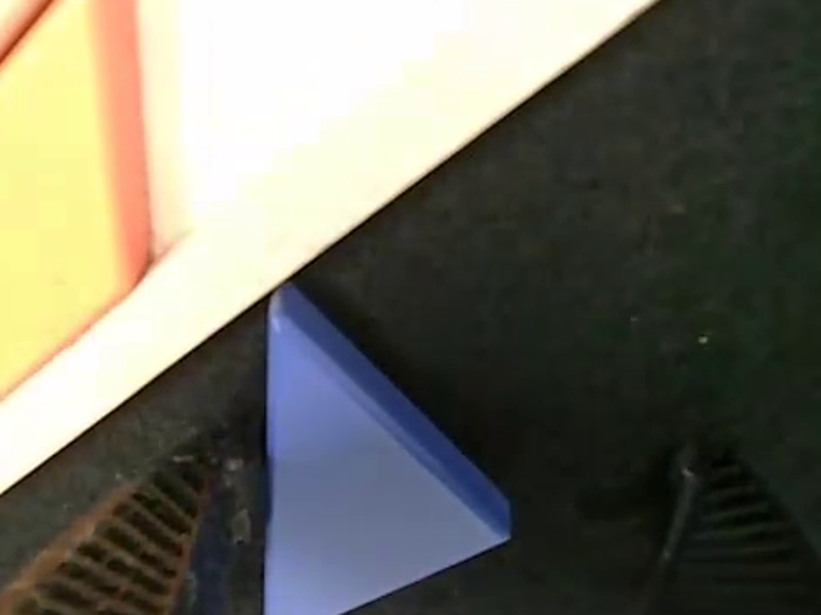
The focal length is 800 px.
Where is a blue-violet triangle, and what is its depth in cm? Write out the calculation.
Location: (347, 483)
Edge pixels: (266, 465), (476, 467)
Apparent size = √((476 − 266)² + (467 − 465)²) = 210 px
True size ≈ 2.9 cm
Depth = focal length × true size / apparent size = 800 × 2.9 / 210 = 11.0 cm
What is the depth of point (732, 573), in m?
0.093
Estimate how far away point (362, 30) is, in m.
0.079
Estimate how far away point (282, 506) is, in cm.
11.5
